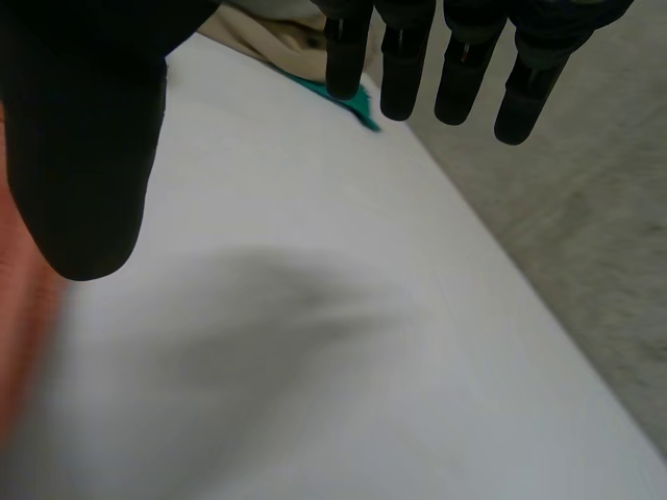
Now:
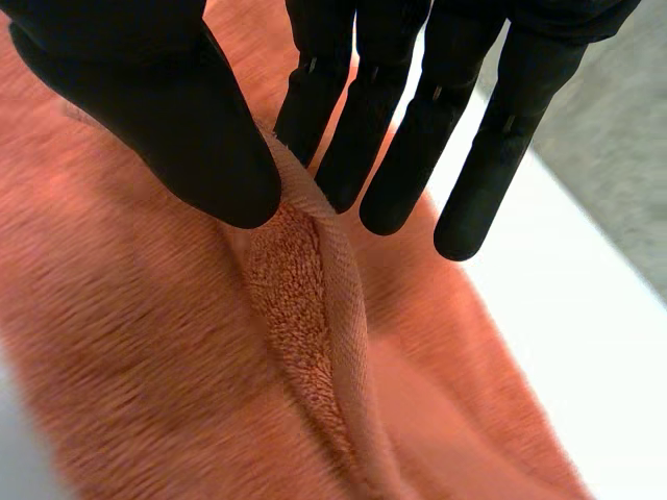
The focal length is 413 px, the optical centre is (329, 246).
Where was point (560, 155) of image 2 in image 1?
[548, 278]
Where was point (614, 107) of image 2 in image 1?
[601, 238]
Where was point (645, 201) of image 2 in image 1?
[637, 338]
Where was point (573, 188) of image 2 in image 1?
[562, 313]
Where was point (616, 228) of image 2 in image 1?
[607, 363]
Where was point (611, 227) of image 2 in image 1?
[602, 361]
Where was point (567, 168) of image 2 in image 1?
[555, 292]
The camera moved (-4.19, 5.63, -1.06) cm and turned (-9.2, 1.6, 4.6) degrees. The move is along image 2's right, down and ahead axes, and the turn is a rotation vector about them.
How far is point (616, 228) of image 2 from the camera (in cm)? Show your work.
Same point in image 1: (607, 363)
Lens distortion: small
Corrected for the turn = (607, 363) rotated by (9.2, -1.6, -4.6) degrees = (589, 272)
Disparity in y = 272 - 228 = 44 px
Pixels from centre = 272 - 246 = 26 px
Depth = (focal length · move down - pixels from centre · move ahead) / disparity = (413 · 5.63 - 26 · (-1.06)) / 44 = (2325.19 - (-27.56)) / 44 = 2352.75 / 44 = 53.5 cm
